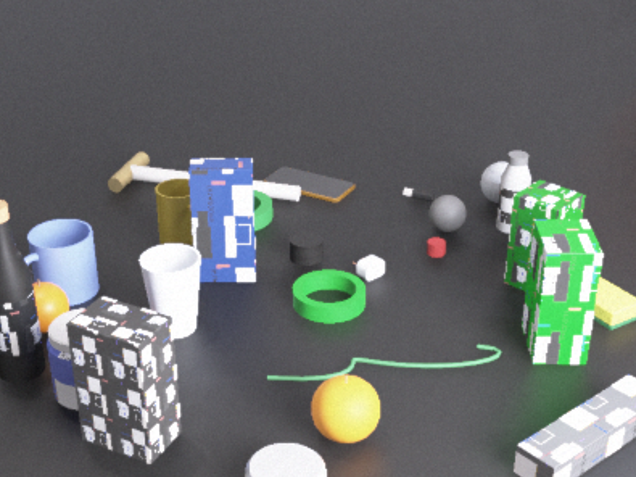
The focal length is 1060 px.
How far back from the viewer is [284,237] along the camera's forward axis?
5.351 ft

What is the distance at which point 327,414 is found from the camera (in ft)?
3.820

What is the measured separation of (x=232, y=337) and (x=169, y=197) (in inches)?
10.34

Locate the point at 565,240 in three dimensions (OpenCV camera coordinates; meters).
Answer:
(0.299, 0.003, 1.288)

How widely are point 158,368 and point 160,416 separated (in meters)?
0.062

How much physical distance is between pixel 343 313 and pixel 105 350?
39.9cm

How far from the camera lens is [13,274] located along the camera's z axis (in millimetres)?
1236

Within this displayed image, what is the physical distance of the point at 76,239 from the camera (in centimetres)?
150.0

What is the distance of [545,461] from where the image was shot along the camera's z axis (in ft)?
3.660

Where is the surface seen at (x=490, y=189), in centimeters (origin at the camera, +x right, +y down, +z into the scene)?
(27.5, -7.8, 170.2)

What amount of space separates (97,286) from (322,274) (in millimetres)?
320

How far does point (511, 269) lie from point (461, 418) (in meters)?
0.321

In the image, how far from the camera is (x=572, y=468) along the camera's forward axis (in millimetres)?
1134

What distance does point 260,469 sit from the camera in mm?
1107

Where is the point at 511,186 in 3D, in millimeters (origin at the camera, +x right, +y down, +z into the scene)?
(290, -78, 1607)

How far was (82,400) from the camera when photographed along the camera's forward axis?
1170 mm

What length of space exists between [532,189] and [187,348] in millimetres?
516

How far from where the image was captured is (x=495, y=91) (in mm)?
2181
